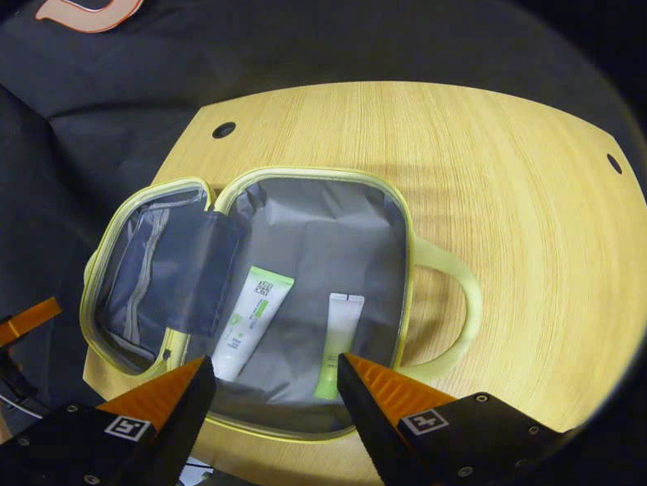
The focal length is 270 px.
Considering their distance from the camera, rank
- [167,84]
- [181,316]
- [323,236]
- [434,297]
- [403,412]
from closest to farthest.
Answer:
[403,412]
[181,316]
[434,297]
[323,236]
[167,84]

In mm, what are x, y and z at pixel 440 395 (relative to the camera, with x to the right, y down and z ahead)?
(57, 74, 91)

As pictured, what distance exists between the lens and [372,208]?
0.297 m

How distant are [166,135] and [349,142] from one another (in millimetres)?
550

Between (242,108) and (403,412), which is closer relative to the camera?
(403,412)

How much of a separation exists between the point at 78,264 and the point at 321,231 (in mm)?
831

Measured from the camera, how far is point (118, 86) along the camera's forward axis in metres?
0.370

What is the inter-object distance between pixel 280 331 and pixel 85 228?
803 mm

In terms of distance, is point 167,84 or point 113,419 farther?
point 167,84

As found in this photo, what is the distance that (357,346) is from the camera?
253mm

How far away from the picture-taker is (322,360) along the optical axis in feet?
0.846

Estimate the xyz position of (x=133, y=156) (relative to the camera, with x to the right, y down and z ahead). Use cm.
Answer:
(-55.3, -30.8, 60.2)

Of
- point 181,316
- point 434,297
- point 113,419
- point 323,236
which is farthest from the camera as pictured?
point 323,236

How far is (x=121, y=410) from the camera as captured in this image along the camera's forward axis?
0.195 ft

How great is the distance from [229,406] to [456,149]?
0.488 metres

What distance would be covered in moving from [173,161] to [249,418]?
1.879 ft

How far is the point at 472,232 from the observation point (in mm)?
300

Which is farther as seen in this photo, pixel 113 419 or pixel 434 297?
pixel 434 297

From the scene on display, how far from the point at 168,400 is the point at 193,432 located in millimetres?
23

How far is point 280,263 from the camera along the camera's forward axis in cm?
32.7

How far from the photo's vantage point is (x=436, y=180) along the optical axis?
1.113 ft

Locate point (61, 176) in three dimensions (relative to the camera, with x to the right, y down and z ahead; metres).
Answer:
(-0.778, -0.248, 0.477)

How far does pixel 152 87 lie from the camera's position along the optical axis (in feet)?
1.393
